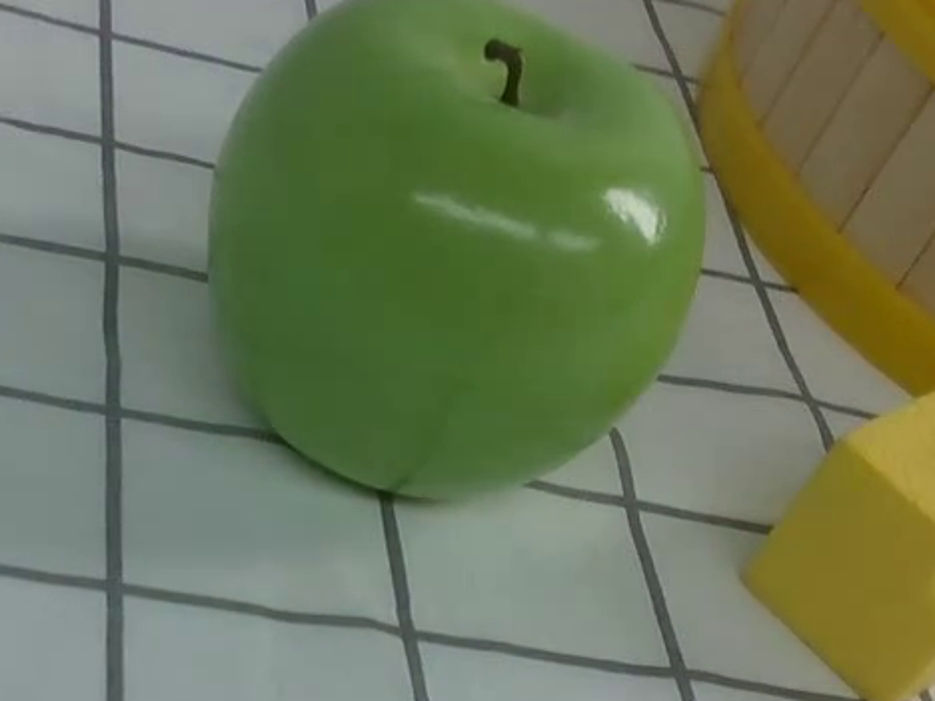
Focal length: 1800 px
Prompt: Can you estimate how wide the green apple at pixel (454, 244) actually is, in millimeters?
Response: 78

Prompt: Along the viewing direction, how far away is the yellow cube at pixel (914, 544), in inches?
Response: 11.4

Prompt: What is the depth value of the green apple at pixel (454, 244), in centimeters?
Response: 26.4

